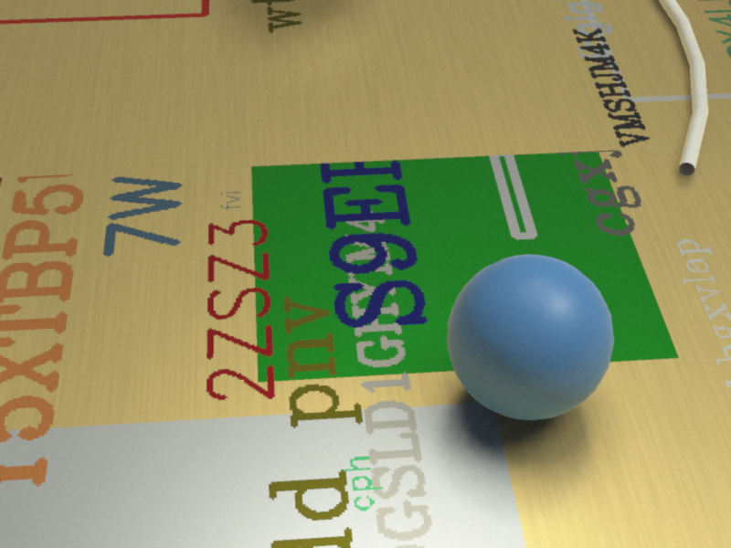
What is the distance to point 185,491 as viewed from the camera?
0.988 feet

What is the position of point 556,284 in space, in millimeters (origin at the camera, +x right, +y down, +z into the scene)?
(47, 3, 297)

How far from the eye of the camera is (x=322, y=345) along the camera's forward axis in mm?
340

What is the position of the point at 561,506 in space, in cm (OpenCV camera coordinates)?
(4.9, 5.8, 29.9)

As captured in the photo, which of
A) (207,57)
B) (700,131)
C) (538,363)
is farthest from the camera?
(207,57)

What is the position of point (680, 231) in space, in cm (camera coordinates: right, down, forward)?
(9.9, -1.3, 37.9)

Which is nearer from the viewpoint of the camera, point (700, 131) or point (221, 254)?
point (221, 254)

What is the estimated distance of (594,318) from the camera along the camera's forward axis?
0.976 ft

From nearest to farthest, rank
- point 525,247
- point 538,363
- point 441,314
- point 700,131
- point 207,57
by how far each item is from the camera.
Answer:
point 538,363 < point 441,314 < point 525,247 < point 700,131 < point 207,57

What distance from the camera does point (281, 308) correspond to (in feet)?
1.151

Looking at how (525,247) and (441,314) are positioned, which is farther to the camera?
(525,247)

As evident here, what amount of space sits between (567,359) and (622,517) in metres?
0.042

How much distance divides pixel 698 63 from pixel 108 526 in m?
0.275

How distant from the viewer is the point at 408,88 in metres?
0.437

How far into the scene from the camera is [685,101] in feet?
1.420

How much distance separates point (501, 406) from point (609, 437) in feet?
0.111

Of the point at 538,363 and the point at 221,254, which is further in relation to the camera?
the point at 221,254

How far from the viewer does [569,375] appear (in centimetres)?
29.5

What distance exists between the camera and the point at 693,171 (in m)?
0.399

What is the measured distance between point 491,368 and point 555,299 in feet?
0.076

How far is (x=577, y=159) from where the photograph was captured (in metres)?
0.406
